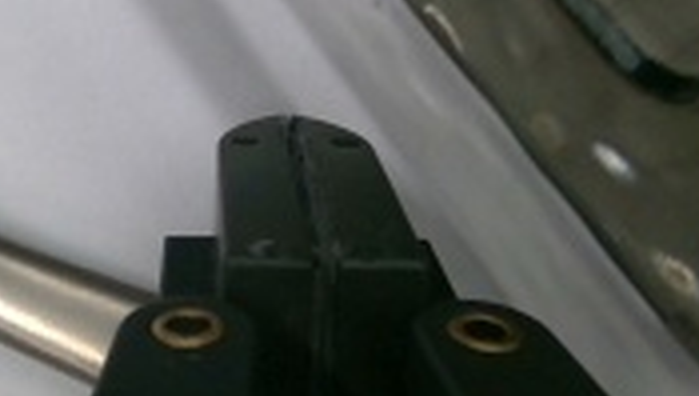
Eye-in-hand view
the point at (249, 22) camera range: 11.9 cm
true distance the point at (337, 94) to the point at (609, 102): 3.5 cm
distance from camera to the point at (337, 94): 11.8 cm
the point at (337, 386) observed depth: 7.7 cm
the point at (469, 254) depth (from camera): 11.5 cm
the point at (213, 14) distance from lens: 11.8 cm
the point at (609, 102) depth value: 9.8 cm
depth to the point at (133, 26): 11.6 cm
